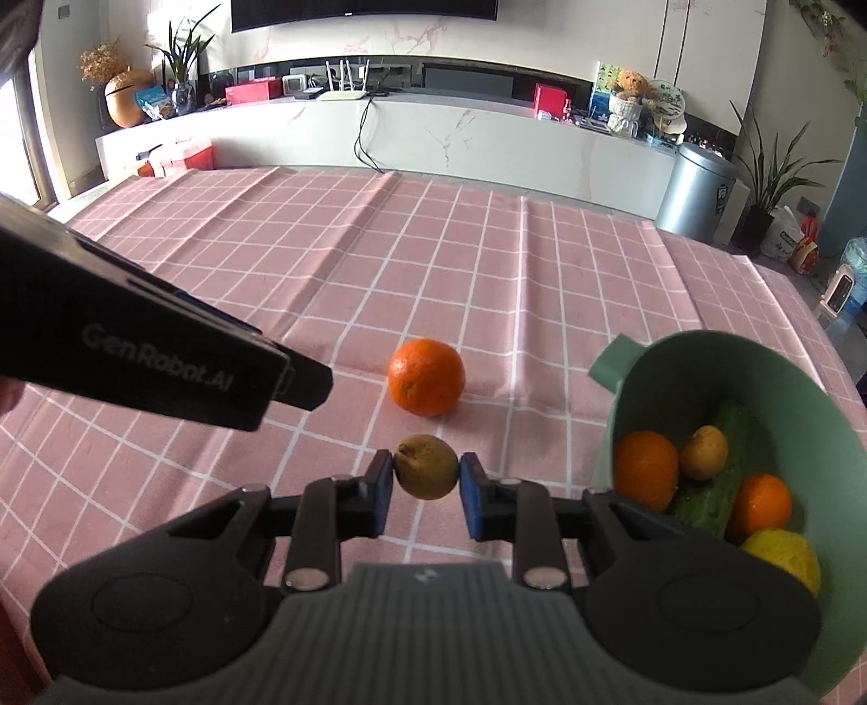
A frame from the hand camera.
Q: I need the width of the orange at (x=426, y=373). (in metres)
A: roughly 0.041 metres
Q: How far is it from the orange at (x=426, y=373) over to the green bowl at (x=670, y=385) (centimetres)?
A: roughly 13.0 centimetres
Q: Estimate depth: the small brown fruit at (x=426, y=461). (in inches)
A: roughly 5.3 inches
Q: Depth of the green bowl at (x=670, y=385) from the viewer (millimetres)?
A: roughly 185 millimetres
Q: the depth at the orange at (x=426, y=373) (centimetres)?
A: roughly 21.1 centimetres
